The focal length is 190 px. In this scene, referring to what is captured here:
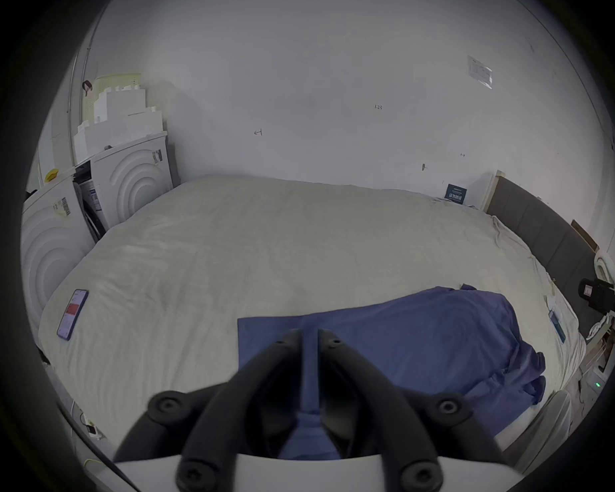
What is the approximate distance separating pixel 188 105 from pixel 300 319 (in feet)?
4.406

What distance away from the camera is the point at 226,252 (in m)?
0.457

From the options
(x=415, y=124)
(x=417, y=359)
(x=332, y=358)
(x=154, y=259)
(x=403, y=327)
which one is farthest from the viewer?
(x=415, y=124)

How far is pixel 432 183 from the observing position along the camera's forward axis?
0.987 metres

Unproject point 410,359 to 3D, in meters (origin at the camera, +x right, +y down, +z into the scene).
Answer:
(0.179, 0.198, 0.259)

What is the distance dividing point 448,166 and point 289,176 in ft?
3.318

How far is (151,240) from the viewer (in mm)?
469

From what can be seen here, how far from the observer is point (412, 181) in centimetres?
100.3

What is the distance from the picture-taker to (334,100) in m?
0.797

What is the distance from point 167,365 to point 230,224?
1.444 feet

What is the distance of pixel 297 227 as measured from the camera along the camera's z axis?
0.577m

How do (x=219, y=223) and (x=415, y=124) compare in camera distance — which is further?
(x=415, y=124)

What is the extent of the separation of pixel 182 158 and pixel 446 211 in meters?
1.658

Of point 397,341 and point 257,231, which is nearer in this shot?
point 397,341

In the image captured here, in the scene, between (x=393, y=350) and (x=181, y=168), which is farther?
(x=181, y=168)

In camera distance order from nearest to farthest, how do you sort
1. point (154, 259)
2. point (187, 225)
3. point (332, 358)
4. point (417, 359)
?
point (332, 358) → point (417, 359) → point (154, 259) → point (187, 225)

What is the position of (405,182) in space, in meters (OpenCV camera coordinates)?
(0.596, -0.391, 1.013)

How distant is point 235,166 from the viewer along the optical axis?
41.63 inches

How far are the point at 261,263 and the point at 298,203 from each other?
36.5cm

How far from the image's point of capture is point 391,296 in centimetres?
37.7

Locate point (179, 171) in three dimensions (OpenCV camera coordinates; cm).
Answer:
(-91.2, -53.1, 108.5)

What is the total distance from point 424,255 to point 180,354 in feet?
2.123

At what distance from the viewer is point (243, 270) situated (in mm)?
411
